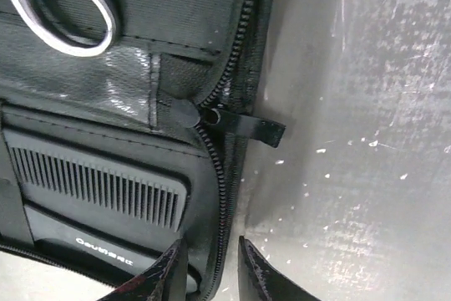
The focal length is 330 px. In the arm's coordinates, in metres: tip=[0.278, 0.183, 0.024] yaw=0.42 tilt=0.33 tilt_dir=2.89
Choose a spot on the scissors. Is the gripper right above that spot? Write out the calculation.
Scissors: pixel (66, 43)
Spot straight below the gripper: (213, 244)
Offset right in the picture: about -0.045 m
Offset up in the picture: about 0.084 m
Picture right, in the arm's axes = (cos(yaw), sin(yaw)) = (cos(0.42), sin(0.42)) = (0.913, 0.408)
Picture up, in the arm's axes = (-sin(yaw), cos(yaw)) = (-0.408, 0.913)
Move = offset right * picture right + offset up * picture up = -0.045 * (0.913, 0.408) + 0.084 * (-0.408, 0.913) = (-0.075, 0.058) m
Target = tip + move = (0.278, 0.183) + (-0.075, 0.058) = (0.203, 0.241) m
Distance to move = sqrt((-0.075)^2 + 0.058^2) = 0.095 m
Lined up (within 0.02 m)? 0.095 >= 0.02, so no
